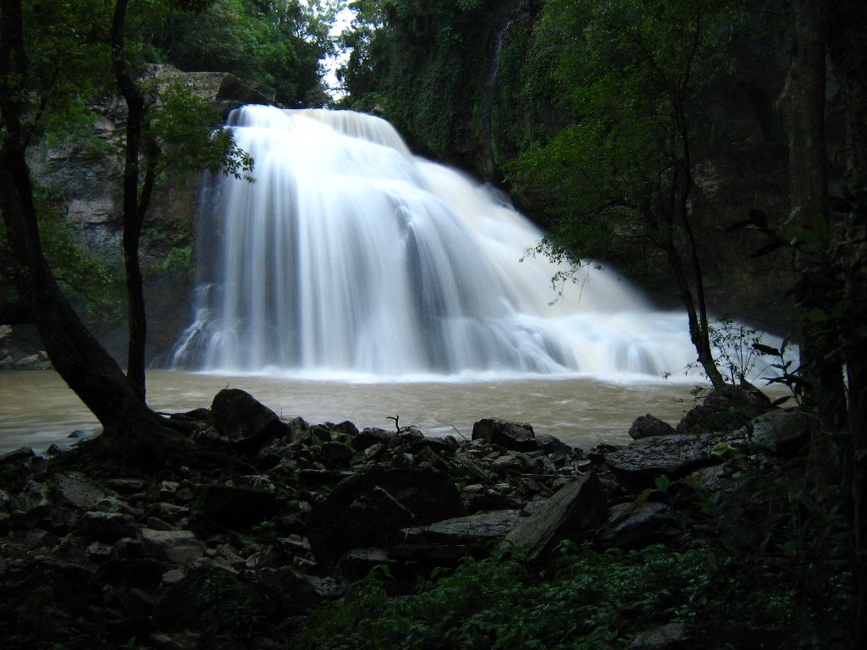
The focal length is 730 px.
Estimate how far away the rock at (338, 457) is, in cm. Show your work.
Edges: (317, 454), (354, 454)
True span ~ 36.5 cm
Span in the image = 354 - 317 = 37 px
Distance from the camera = focal length * true span / span in the image = 730 * 36.5 / 37 = 720.1 cm
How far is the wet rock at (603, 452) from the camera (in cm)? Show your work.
Edges: (595, 462), (618, 444)
True span ~ 29.9 cm
Span in the image = sqrt((618 - 595)**2 + (462 - 444)**2) = 29 px
Distance from the camera = focal length * true span / span in the image = 730 * 29.9 / 29 = 752.7 cm
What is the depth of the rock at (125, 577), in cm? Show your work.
Edges: (97, 571), (162, 578)
True span ~ 38.0 cm
Span in the image = sqrt((162 - 97)**2 + (578 - 571)**2) = 65 px
Distance from the camera = focal length * true span / span in the image = 730 * 38.0 / 65 = 426.8 cm
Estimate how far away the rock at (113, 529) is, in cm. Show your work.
Edges: (81, 525), (138, 530)
True span ~ 38.4 cm
Span in the image = sqrt((138 - 81)**2 + (530 - 525)**2) = 57 px
Distance from the camera = focal length * true span / span in the image = 730 * 38.4 / 57 = 491.8 cm
